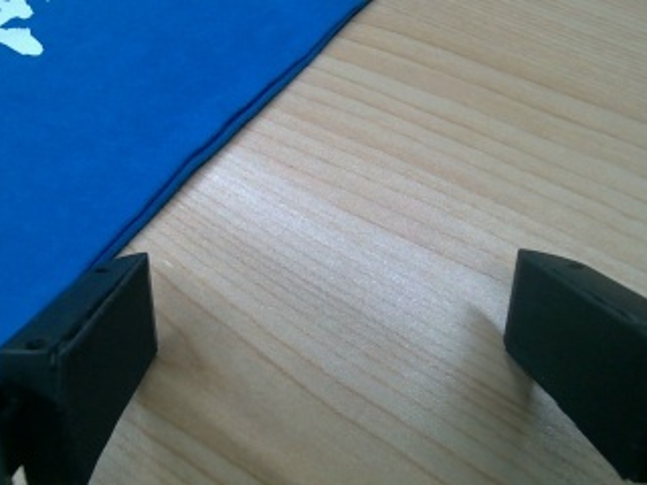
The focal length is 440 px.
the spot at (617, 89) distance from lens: 14.9 centimetres
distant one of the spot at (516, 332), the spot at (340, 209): the spot at (340, 209)
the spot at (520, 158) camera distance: 13.2 centimetres
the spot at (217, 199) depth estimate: 11.8 centimetres
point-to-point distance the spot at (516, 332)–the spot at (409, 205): 4.3 centimetres
